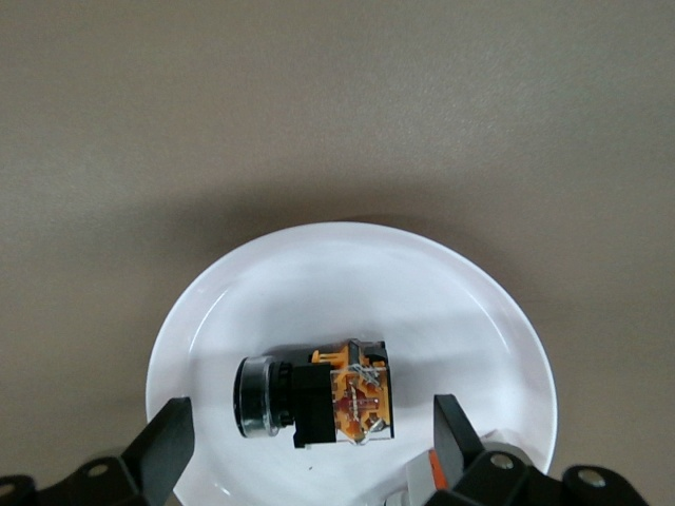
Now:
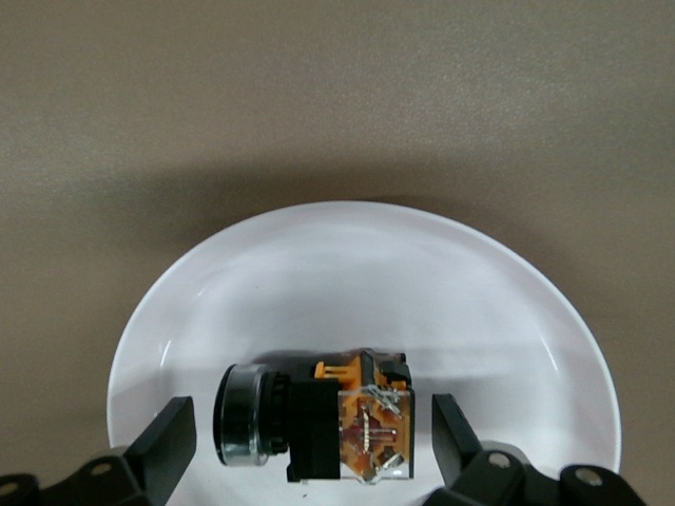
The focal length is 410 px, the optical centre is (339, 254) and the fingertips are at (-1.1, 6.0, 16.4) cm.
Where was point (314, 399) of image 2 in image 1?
[312, 379]
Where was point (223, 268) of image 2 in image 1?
[234, 280]
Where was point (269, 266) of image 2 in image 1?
[272, 277]
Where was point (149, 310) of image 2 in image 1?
[175, 320]
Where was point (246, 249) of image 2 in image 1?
[252, 264]
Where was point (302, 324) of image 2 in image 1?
[300, 321]
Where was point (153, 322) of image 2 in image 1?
[180, 328]
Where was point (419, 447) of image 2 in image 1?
[396, 412]
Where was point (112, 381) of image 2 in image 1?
[150, 373]
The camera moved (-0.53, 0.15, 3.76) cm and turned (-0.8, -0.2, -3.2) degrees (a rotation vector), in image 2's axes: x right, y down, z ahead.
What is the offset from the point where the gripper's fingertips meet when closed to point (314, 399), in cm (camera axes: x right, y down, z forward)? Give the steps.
In image 1: (312, 379)
Lens distortion: small
With the camera's turn undone = (312, 379) rotated by (0.8, 0.2, 3.2) degrees = (307, 371)
Disparity in y = 371 - 399 = -28 px
Pixels from centre = 371 - 254 = 117 px
Depth = (focal length × move down - pixels from centre × move ahead) / disparity = (410 × 0.15 - 117 × 3.76) / (-28) = (61.5 - 439.92) / (-28) = -378.42 / (-28) = 13.5 cm
Right of the camera = (x - centre x) × depth / focal length = (314 - 339) × 13.5 / 410 = -0.8 cm
Down from the camera = (y - centre y) × depth / focal length = (399 - 254) × 13.5 / 410 = 4.8 cm
Offset = (right, down, depth) - fingertips = (-0.8, 4.8, 13.5) - (-1.1, 6.0, 16.4) = (0.3, -1.2, -2.9) cm
Between the fingers? maybe
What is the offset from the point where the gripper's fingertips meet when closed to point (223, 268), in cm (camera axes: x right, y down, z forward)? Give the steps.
In image 1: (234, 280)
Lens distortion: small, but the point shifts too little to triangulate reliably
Depth ≈ 14.8 cm
Right of the camera = (x - centre x) × depth / focal length = (223 - 339) × 14.8 / 410 = -4.2 cm
Down from the camera = (y - centre y) × depth / focal length = (268 - 254) × 14.8 / 410 = 0.5 cm
Offset = (right, down, depth) - fingertips = (-4.2, 0.5, 14.8) - (-1.1, 6.0, 16.4) = (-3.1, -5.5, -1.6) cm
Between the fingers? no
